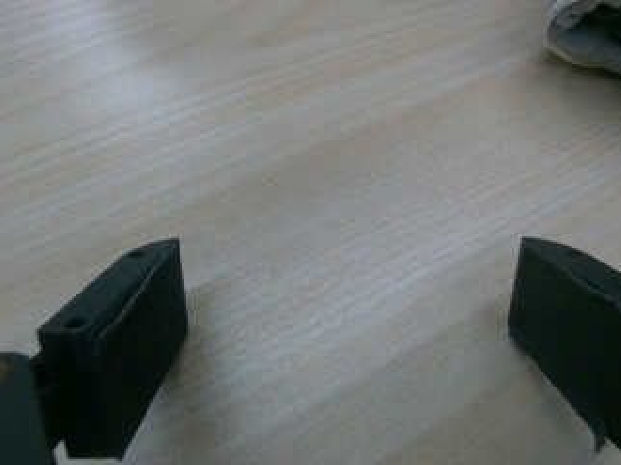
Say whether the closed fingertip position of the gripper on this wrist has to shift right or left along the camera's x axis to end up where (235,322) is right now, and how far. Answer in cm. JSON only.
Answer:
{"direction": "left", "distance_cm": 3.0}

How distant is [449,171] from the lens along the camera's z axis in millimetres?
126

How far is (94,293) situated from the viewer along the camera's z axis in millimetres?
67

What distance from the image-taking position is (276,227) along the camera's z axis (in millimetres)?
117

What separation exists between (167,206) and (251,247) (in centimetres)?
2.8

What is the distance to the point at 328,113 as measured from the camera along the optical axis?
0.138m

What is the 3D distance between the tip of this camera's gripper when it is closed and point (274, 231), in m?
0.023

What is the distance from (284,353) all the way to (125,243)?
5.3 centimetres

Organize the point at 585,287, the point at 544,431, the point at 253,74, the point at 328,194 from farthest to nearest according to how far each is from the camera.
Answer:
the point at 253,74
the point at 328,194
the point at 544,431
the point at 585,287

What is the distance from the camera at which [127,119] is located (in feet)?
0.450

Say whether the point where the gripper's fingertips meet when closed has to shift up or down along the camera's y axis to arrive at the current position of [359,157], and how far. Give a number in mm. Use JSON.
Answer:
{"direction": "up", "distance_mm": 30}

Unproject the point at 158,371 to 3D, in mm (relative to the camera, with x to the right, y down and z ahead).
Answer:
(-28, 25, 77)

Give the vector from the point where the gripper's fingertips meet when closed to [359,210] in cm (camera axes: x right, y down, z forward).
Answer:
(0.3, -1.4, 0.6)

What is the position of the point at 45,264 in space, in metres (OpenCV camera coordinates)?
(-0.070, 0.008, 0.112)

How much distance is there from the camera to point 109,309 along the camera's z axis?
6.4 centimetres

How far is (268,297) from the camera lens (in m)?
0.107

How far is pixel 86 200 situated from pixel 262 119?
58 millimetres

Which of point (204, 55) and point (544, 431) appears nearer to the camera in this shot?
point (544, 431)

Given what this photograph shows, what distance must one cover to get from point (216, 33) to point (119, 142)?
58 mm

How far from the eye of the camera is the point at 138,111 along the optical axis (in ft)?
0.455

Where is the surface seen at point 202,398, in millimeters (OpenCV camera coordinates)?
(-24, 38, 95)

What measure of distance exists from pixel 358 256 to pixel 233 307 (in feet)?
0.114

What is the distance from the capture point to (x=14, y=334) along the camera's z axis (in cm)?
10.3

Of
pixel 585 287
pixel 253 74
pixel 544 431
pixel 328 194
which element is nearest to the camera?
pixel 585 287

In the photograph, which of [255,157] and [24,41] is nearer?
[255,157]

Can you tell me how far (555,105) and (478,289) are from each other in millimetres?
76

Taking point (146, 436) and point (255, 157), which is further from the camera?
point (255, 157)
